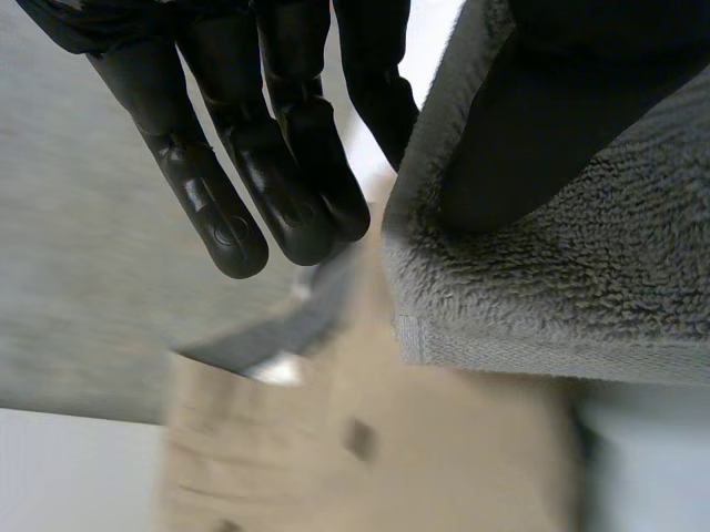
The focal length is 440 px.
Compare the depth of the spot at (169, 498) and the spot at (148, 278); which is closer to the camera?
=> The spot at (169, 498) is nearer the lens.
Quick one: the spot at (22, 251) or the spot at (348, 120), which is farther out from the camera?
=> The more distant is the spot at (348, 120).
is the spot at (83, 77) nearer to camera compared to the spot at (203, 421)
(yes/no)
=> no
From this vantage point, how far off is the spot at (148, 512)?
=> Roughly 48.0cm.
